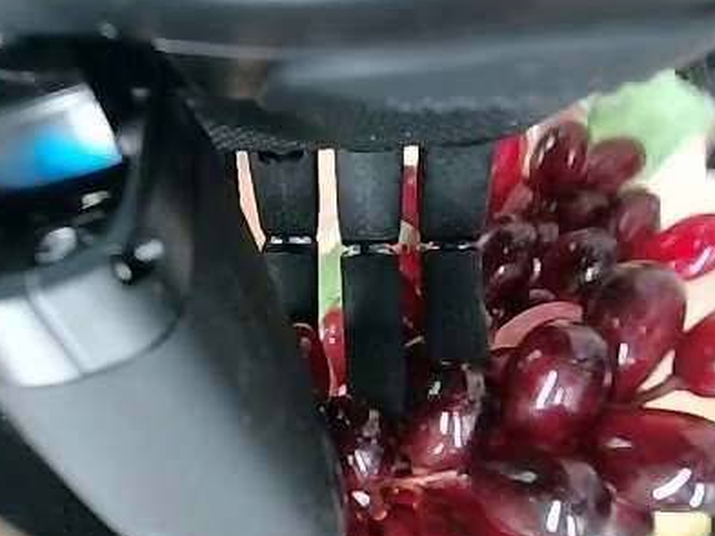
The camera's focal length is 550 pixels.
Prompt: What is the depth value of pixel (x=64, y=35)?
Response: 4.8 cm

Prompt: What is the depth value of pixel (x=197, y=420)?
Response: 6.1 cm

Prompt: What is the depth value of pixel (x=543, y=291)?
Response: 15.1 cm

Prompt: What is the depth value of pixel (x=224, y=380)?
Response: 6.2 cm

Prompt: What is the depth value of pixel (x=352, y=318)?
Response: 13.4 cm

Prompt: What is the depth value of pixel (x=357, y=329)?
Response: 13.3 cm

Prompt: Checking: how far is pixel (x=224, y=380) from pixel (x=357, y=329)?
Response: 7.3 cm

